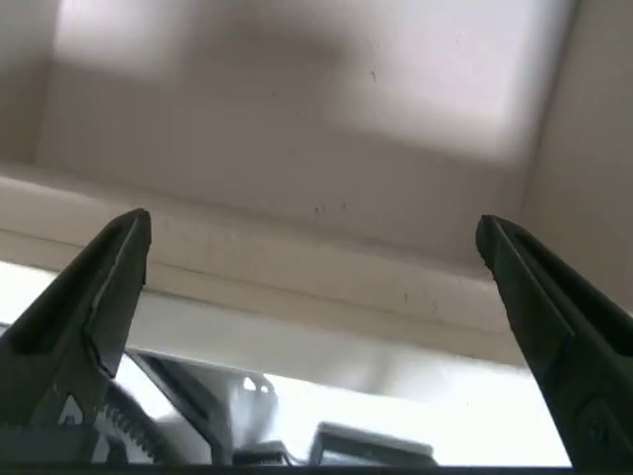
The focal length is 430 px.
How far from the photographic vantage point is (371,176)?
317 millimetres

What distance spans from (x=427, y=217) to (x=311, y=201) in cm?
8.8

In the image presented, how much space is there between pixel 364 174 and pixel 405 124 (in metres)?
0.047

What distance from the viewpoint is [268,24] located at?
0.969ft

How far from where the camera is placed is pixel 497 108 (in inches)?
12.70

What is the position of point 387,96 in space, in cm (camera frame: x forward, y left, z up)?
(31.6, -5.0, 10.1)

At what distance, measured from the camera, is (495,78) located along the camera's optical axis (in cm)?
32.0

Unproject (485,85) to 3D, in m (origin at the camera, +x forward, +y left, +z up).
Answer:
(0.320, -0.121, 0.110)

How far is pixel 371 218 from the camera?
329 mm

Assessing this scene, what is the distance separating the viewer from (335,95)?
12.15 inches

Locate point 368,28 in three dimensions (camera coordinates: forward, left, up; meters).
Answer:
(0.306, -0.036, 0.147)

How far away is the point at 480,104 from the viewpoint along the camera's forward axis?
0.322 meters

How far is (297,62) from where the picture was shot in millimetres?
303

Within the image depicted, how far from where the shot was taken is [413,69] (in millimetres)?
316
